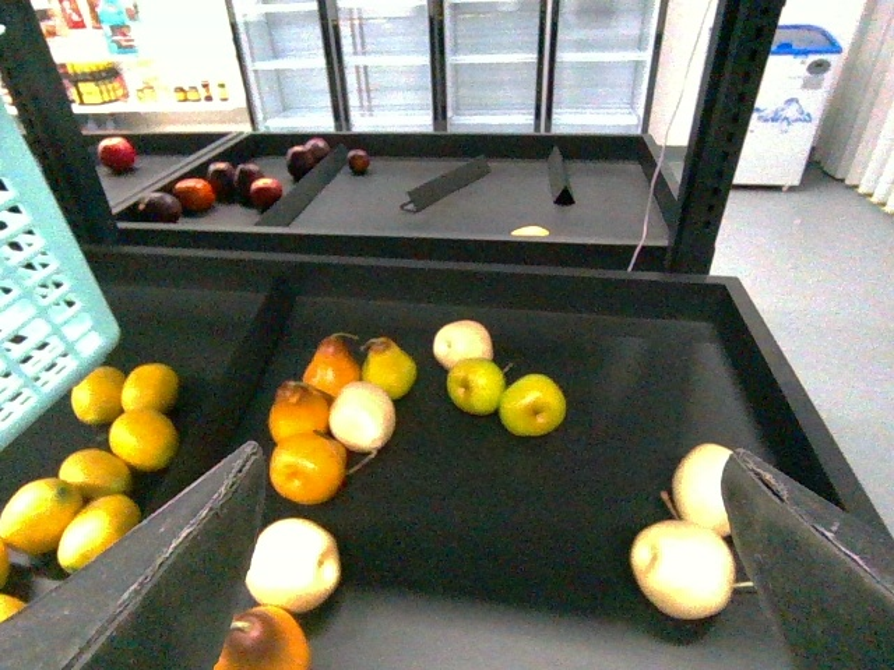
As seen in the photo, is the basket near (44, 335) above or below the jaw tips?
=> Above.
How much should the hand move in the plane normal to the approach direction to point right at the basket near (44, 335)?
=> Left 10.9 in and down 4.4 in.
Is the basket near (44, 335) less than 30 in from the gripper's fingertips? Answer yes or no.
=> Yes.
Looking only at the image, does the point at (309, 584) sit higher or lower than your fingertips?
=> Lower.
